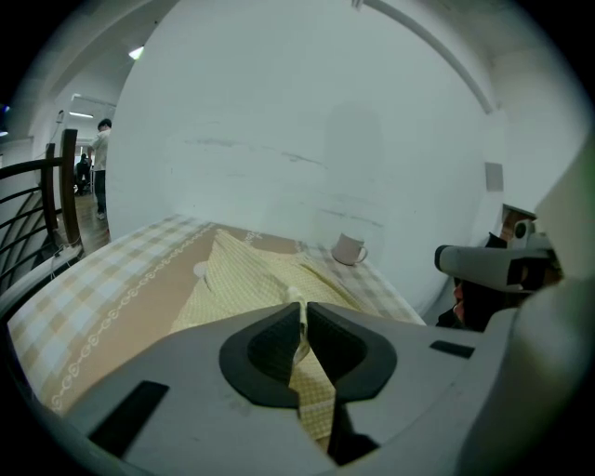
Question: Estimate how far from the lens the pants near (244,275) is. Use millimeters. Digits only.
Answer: 247

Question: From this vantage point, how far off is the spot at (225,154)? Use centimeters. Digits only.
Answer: 39.6

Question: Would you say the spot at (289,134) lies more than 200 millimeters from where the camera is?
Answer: yes

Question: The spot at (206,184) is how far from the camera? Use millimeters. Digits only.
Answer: 422

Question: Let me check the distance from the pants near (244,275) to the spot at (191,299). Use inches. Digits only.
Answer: 3.9

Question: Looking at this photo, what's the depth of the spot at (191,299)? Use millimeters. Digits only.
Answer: 178

